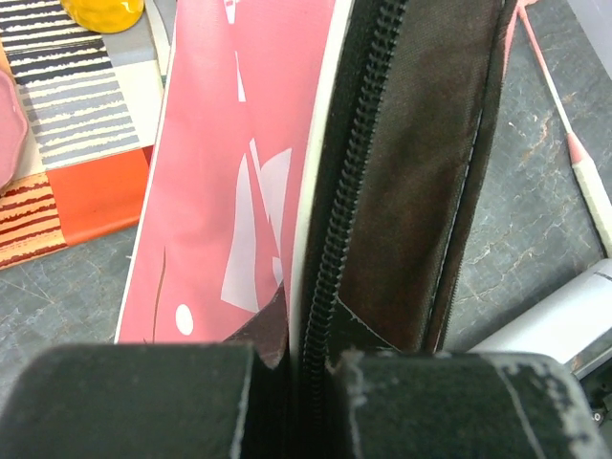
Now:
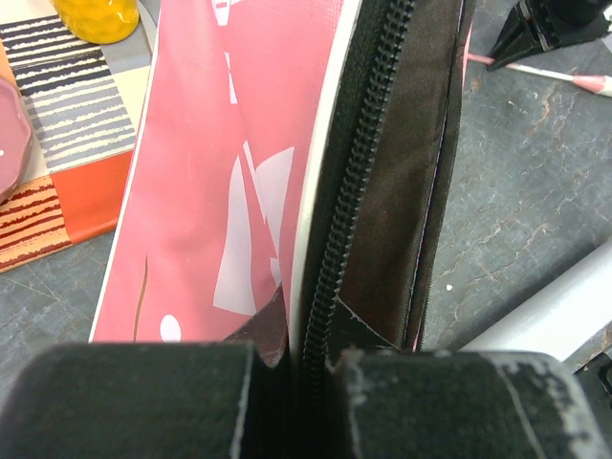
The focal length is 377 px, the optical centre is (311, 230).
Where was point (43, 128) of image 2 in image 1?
[39, 121]
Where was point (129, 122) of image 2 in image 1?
[130, 121]
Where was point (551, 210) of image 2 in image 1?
[538, 235]
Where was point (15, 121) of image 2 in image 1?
[10, 114]
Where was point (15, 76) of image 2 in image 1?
[10, 62]
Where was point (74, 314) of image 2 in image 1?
[68, 317]
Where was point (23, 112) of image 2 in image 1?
[19, 104]
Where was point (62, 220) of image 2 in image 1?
[58, 221]
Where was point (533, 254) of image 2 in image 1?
[518, 277]
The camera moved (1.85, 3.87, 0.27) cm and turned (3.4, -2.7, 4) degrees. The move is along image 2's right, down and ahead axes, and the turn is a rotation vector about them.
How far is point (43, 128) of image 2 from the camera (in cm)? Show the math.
In image 1: (39, 121)
Lens distortion: small
Corrected for the turn = (39, 121) rotated by (-3.4, 2.7, -4) degrees = (63, 166)
Parallax in y = 166 - 128 = 38 px
Pixels from centre = 166 - 230 = -64 px
Depth = (focal length * move down - pixels from centre * move ahead) / parallax = (377 * 3.87 - (-64) * 0.27) / 38 = (1458.99 - (-17.28)) / 38 = 1476.27 / 38 = 38.8 cm
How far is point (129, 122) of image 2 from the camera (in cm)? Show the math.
In image 1: (130, 121)
Lens distortion: small
Corrected for the turn = (130, 121) rotated by (-3.4, 2.7, -4) degrees = (148, 159)
Parallax in y = 159 - 122 = 37 px
Pixels from centre = 159 - 230 = -71 px
Depth = (focal length * move down - pixels from centre * move ahead) / parallax = (377 * 3.87 - (-71) * 0.27) / 37 = (1458.99 - (-19.17)) / 37 = 1478.16 / 37 = 40.0 cm
